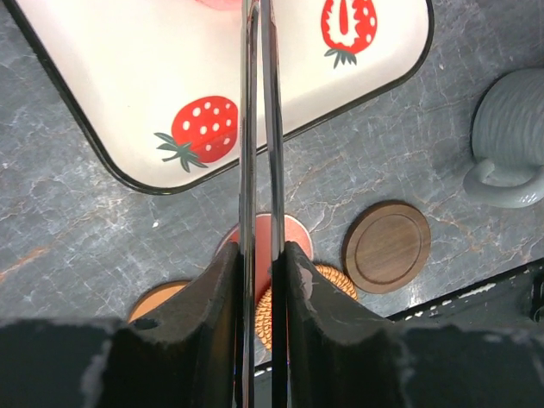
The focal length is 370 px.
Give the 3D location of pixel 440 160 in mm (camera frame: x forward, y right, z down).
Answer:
(341, 154, -39)

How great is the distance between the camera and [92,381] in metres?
0.03

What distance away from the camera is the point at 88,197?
0.27 m

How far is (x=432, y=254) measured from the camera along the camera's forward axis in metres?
0.37

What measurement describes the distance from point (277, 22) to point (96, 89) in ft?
0.44

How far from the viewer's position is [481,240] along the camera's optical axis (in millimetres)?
381

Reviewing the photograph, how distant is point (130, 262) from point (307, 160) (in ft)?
0.53

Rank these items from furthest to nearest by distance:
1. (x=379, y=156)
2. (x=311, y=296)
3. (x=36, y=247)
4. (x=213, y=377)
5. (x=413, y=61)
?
1. (x=379, y=156)
2. (x=413, y=61)
3. (x=36, y=247)
4. (x=311, y=296)
5. (x=213, y=377)

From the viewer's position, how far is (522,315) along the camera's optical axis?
0.42m

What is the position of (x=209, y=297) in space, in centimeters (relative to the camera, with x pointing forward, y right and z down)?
(9.0, -1.5, 2.2)

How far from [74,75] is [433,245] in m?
0.34

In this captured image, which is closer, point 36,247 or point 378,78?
point 36,247

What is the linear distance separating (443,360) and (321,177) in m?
0.28

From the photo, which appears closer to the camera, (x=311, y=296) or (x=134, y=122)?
(x=311, y=296)

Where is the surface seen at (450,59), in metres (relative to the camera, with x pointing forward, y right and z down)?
(0.315, 0.151, -0.122)

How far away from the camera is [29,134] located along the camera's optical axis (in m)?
0.24

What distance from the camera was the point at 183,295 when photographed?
0.09 m

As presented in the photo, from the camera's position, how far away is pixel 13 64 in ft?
0.76

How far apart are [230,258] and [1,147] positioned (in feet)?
0.70

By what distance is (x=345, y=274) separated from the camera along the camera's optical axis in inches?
13.53

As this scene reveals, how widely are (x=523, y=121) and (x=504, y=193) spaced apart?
0.06 m

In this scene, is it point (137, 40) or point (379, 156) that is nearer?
point (137, 40)

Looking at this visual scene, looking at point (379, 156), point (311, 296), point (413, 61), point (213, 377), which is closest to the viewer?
point (213, 377)
